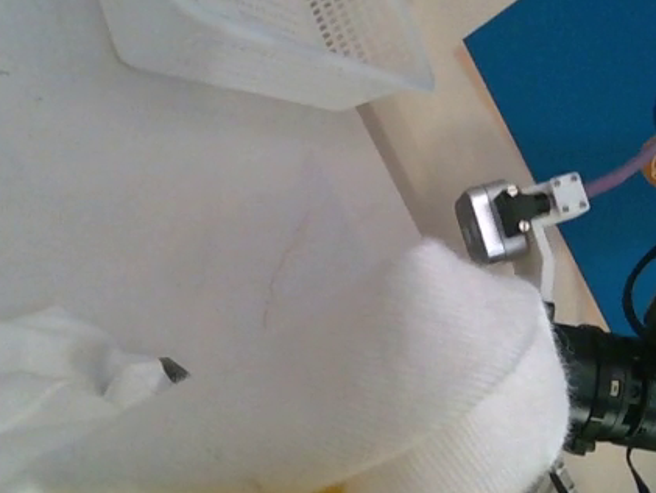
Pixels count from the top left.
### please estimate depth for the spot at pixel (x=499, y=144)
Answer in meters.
About 0.701 m from the camera.

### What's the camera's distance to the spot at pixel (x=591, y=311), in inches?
Roughly 26.6 in.

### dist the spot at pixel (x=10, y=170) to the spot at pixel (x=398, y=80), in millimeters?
Around 342 mm, point to point.

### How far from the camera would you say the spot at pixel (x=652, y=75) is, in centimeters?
Maybe 60.6 cm.

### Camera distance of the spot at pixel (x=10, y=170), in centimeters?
37.2 cm, roughly.

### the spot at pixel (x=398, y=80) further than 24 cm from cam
yep

